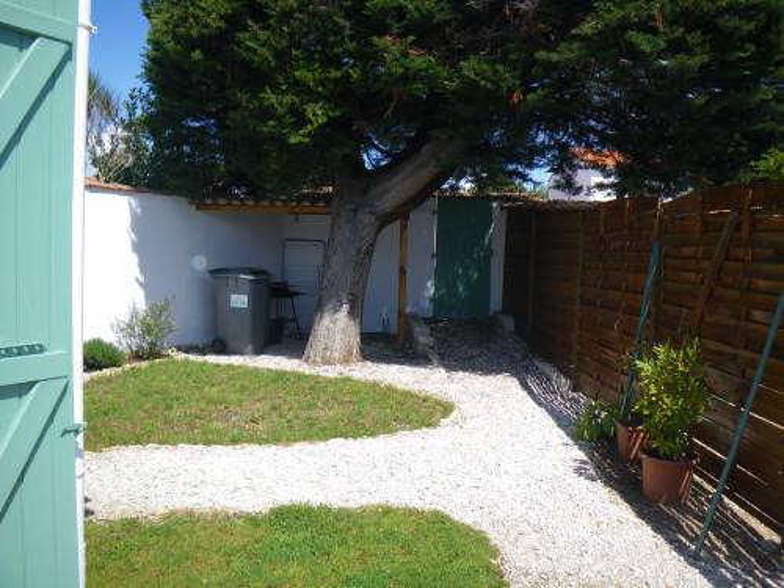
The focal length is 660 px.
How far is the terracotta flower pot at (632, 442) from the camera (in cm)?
539.8
